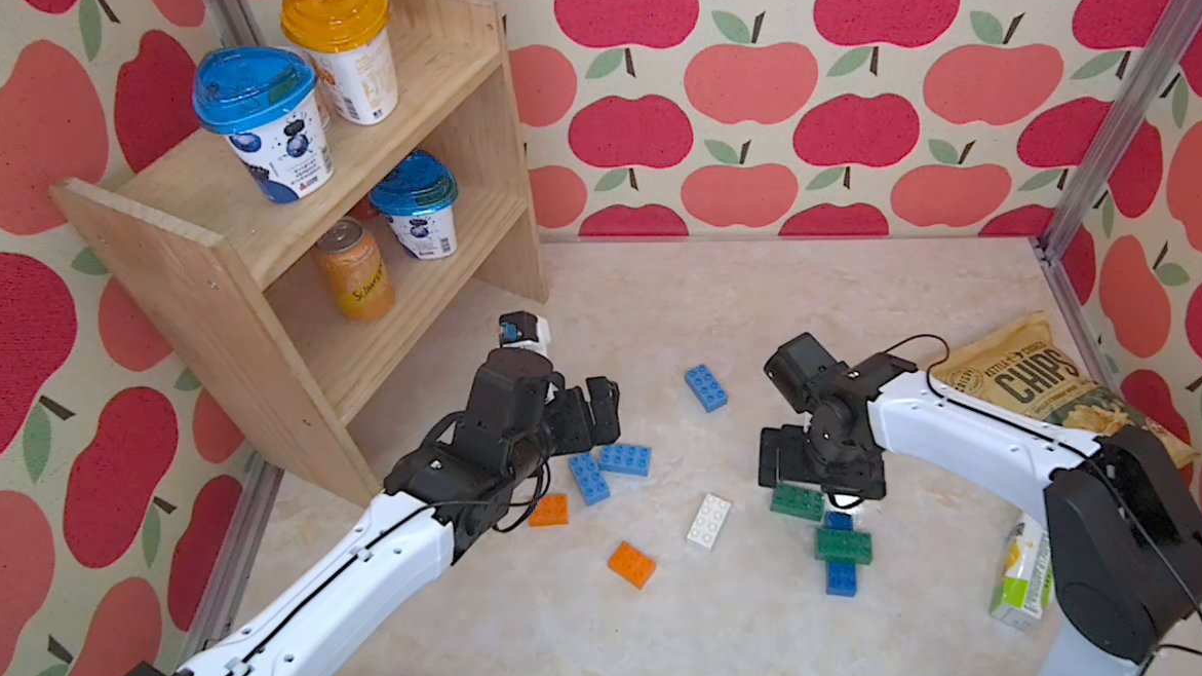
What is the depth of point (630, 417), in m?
1.027
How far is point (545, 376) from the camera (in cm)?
63.1
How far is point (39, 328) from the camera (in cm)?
66.8
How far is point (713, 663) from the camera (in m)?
0.833
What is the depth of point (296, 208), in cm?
66.7
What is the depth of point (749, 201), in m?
1.216
